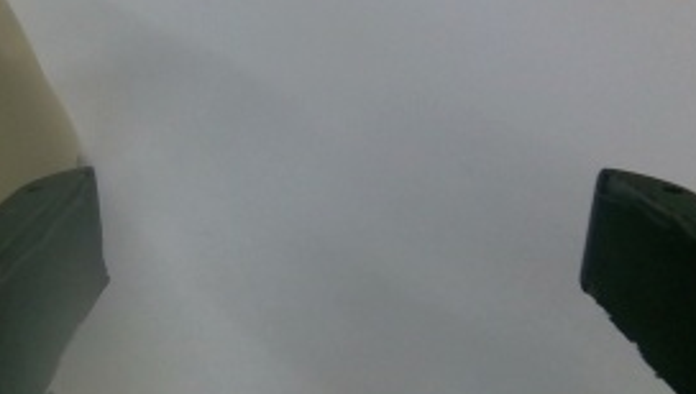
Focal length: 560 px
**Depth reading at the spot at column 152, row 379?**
18.0 cm

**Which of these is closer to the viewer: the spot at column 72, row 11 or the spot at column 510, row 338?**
the spot at column 510, row 338

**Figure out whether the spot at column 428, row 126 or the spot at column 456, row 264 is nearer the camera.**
the spot at column 456, row 264

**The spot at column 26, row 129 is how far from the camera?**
18.1 cm

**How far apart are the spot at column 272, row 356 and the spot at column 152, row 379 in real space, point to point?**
4.0 cm

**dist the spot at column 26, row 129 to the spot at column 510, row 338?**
17.8 cm

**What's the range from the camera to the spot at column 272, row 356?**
18.5 cm

